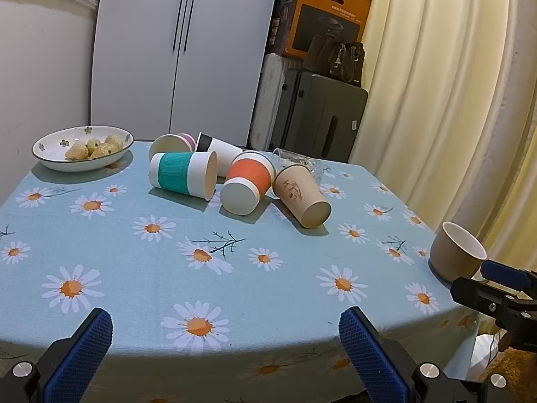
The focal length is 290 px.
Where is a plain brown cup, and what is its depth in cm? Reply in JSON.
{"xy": [294, 187], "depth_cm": 41.4}
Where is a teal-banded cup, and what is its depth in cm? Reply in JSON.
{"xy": [189, 174], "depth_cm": 39.2}
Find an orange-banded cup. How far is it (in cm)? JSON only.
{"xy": [250, 176], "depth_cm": 39.6}
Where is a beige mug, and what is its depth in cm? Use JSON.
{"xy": [457, 253], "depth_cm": 32.5}
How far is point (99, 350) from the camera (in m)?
0.096
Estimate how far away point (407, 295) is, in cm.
32.4
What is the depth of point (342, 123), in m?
1.267
